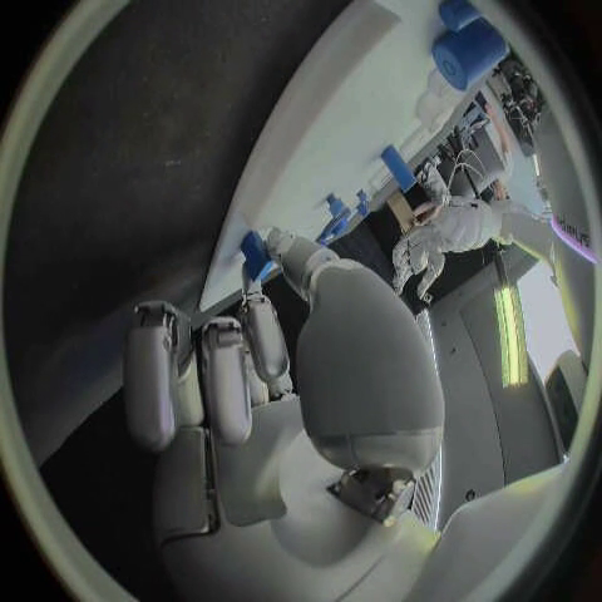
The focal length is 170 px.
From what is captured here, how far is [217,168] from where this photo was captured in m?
0.060

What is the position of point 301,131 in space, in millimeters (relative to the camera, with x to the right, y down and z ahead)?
(2, -54, 54)

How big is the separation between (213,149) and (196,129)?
0.012 meters

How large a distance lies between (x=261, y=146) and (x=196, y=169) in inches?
1.14

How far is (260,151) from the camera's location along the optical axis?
0.208 ft

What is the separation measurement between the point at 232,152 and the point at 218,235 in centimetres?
4.8

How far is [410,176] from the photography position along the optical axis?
11.3 centimetres

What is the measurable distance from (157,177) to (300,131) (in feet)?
0.181

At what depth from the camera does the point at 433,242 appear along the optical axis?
0.306 metres

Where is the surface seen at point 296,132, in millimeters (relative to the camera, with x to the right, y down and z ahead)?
(0, -54, 55)

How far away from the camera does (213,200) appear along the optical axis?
2.89 inches

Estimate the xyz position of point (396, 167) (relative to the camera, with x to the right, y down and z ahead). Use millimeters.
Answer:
(90, -95, 117)

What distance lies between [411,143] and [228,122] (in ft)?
0.862

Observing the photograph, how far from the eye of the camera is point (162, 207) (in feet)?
0.173

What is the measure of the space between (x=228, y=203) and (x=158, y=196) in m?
0.041

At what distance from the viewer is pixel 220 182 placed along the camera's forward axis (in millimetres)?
68

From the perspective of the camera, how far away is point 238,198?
79mm

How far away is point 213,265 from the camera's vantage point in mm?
112
